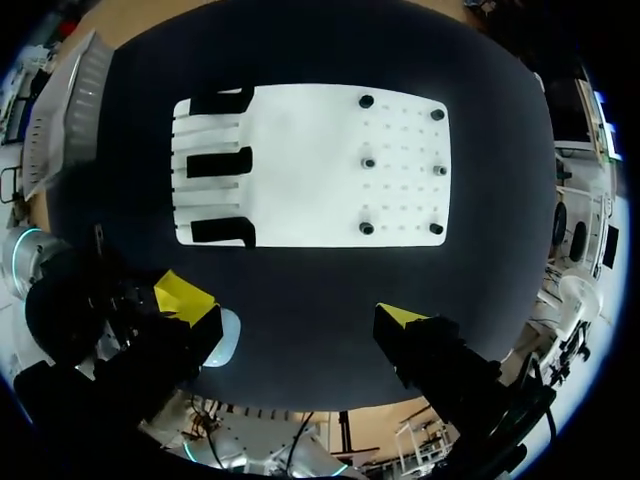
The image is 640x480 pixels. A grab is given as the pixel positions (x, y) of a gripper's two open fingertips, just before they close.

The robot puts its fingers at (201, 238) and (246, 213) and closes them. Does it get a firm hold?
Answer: No

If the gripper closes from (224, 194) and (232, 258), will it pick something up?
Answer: Yes

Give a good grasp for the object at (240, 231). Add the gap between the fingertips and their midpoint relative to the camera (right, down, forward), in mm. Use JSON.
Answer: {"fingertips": [[226, 205], [230, 249]], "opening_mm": 42, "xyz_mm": [-74, -5, 191]}

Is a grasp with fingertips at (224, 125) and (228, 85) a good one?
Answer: Yes

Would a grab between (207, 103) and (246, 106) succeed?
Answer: No

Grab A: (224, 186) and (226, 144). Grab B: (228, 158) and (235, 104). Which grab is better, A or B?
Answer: A

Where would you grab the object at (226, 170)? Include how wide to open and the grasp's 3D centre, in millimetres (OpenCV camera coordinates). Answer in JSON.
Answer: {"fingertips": [[225, 143], [225, 187]], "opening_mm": 42, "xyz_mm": [-74, -62, 176]}

